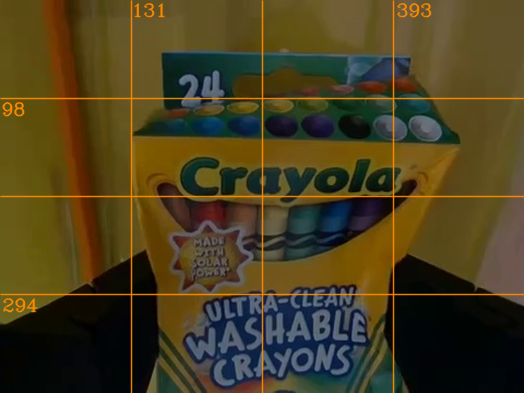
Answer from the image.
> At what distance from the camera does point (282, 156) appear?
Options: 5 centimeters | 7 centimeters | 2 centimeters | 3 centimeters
7 centimeters
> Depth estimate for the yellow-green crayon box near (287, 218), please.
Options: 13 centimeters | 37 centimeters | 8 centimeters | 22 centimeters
8 centimeters
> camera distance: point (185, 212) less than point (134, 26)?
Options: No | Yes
Yes
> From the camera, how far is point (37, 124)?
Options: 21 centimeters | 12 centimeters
12 centimeters
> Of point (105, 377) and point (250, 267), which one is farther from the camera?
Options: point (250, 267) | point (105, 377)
point (250, 267)
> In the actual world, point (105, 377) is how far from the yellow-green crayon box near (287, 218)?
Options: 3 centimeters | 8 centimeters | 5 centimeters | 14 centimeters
5 centimeters
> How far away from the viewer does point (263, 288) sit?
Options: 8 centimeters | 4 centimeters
8 centimeters
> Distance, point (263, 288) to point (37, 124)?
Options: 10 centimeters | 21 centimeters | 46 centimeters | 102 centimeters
10 centimeters
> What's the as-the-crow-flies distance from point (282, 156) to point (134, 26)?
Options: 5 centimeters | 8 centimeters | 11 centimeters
8 centimeters
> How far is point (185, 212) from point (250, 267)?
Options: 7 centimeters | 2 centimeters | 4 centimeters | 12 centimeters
2 centimeters
